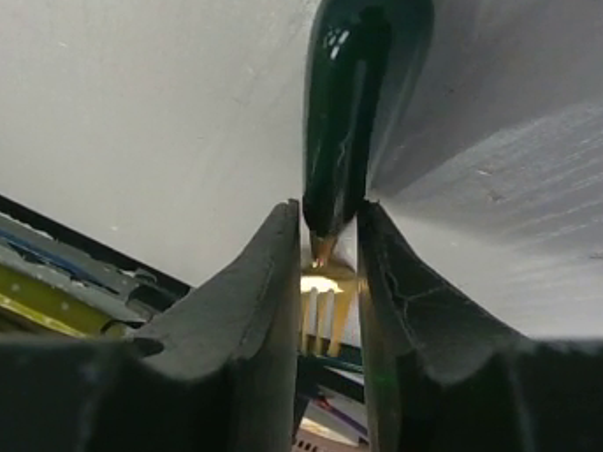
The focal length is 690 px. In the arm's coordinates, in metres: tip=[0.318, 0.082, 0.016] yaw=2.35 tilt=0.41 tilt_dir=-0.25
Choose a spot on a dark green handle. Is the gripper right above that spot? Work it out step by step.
Dark green handle: at (375, 21)
Where the gripper would land: (328, 211)
Error right in the picture ≈ 0.007 m
Error up in the picture ≈ 0.074 m
Picture right, in the arm's axes = (cos(yaw), sin(yaw)) = (cos(2.35), sin(2.35)) = (-0.703, 0.711)
Picture up, in the arm's axes = (-sin(yaw), cos(yaw)) = (-0.711, -0.703)
Move = error right × picture right + error up × picture up = 0.007 × (-0.703, 0.711) + 0.074 × (-0.711, -0.703) = (-0.058, -0.047) m
Goal = tip + move = (0.318, 0.082) + (-0.058, -0.047) = (0.260, 0.035) m
Distance to move = √((-0.058)² + (-0.047)²) = 0.075 m
Lined up (within 0.02 m)? 0.075 ≥ 0.02, so no
